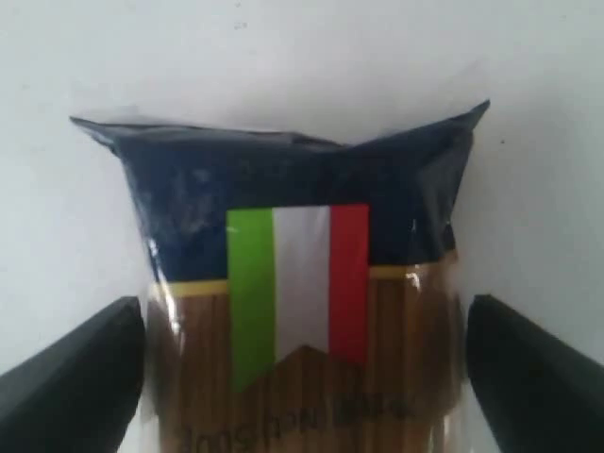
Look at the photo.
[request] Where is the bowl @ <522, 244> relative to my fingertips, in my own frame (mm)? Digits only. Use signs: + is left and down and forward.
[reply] bowl not found
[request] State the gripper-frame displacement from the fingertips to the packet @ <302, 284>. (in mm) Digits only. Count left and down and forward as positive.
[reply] +2, -23, -17
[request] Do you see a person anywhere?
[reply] nope
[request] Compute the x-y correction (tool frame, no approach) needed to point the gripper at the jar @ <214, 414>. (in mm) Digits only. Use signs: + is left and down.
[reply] can't see any jar
